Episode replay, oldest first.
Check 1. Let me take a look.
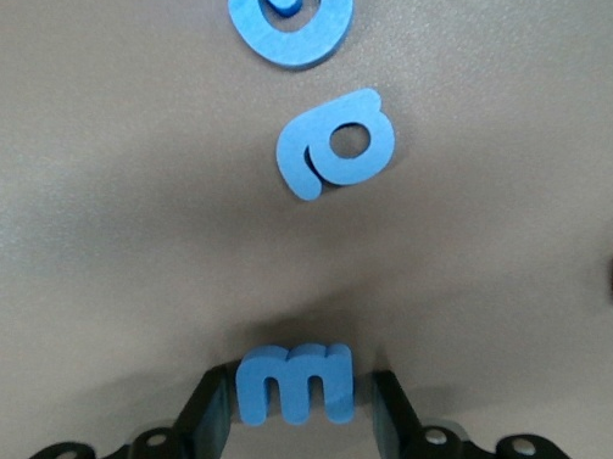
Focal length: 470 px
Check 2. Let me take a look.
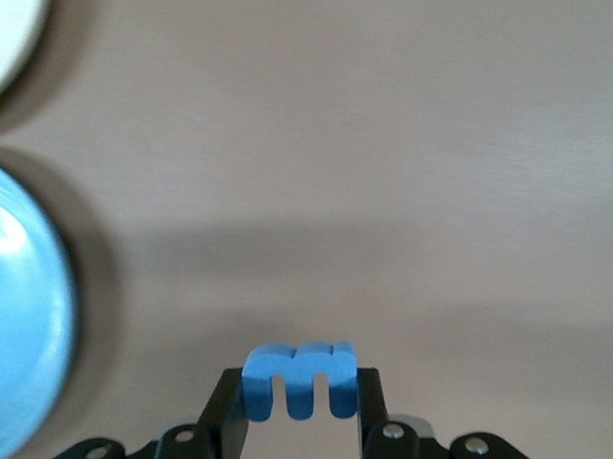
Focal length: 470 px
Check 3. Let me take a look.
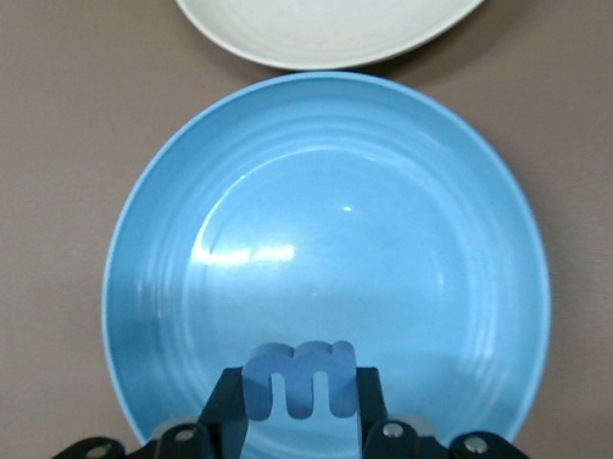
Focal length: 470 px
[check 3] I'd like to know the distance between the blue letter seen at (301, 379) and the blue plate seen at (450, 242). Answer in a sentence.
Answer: The blue plate seen at (450, 242) lies at a distance from the blue letter seen at (301, 379) of about 9.7 centimetres.
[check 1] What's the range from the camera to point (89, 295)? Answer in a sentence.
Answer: The camera sees point (89, 295) at a depth of 15.1 centimetres.
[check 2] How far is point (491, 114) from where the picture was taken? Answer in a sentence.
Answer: The z-distance from the camera to point (491, 114) is 24.4 centimetres.
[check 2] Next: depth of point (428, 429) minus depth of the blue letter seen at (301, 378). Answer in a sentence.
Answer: Point (428, 429) is farther from the camera than the blue letter seen at (301, 378) by 10.2 centimetres.
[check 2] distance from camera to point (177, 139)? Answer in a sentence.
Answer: The z-distance from the camera to point (177, 139) is 27.7 centimetres.
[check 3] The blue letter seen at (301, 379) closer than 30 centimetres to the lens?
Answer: yes
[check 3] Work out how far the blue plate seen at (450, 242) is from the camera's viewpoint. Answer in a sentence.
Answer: The depth of the blue plate seen at (450, 242) is 20.6 centimetres.
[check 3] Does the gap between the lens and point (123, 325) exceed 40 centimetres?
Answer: no
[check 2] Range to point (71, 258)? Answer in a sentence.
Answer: From where the picture was taken, point (71, 258) is about 29.3 centimetres away.
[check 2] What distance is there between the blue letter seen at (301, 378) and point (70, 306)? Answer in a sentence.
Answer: The Euclidean distance from the blue letter seen at (301, 378) to point (70, 306) measures 19.3 centimetres.
